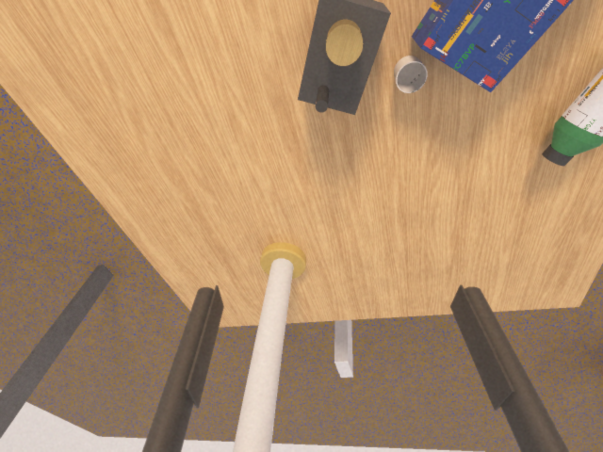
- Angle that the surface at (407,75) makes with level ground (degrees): 0 deg
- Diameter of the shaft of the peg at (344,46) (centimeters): 3 cm
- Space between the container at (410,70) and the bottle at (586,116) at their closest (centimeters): 17 cm
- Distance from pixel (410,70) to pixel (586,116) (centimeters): 20 cm
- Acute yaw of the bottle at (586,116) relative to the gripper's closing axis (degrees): 74 deg
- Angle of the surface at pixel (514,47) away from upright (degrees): 90 deg
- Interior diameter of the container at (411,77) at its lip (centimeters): 3 cm
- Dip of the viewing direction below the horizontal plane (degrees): 48 deg
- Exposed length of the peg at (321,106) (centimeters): 4 cm
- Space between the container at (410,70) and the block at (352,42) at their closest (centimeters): 4 cm
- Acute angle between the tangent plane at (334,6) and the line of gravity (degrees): 90 deg
